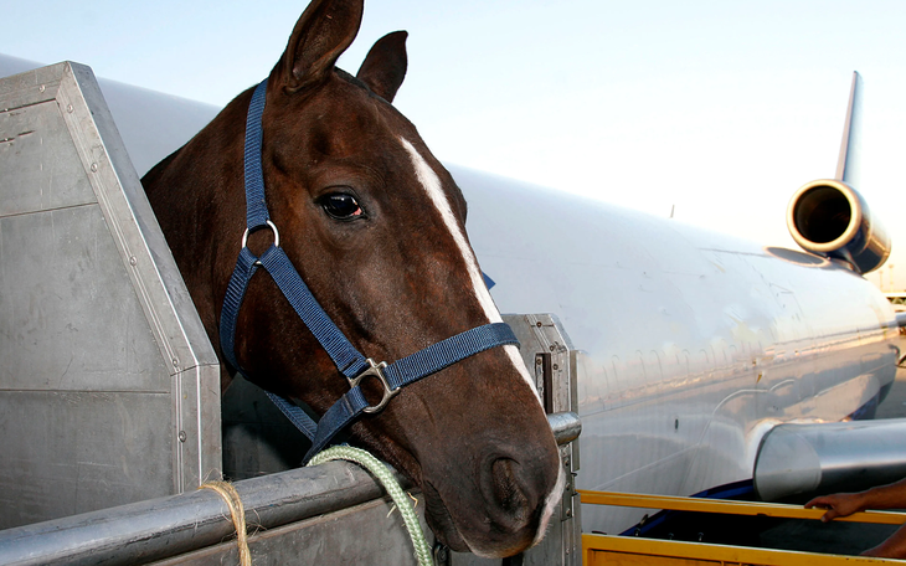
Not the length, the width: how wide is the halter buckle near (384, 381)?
~3.8 cm
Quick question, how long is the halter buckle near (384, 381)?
~5.5 cm
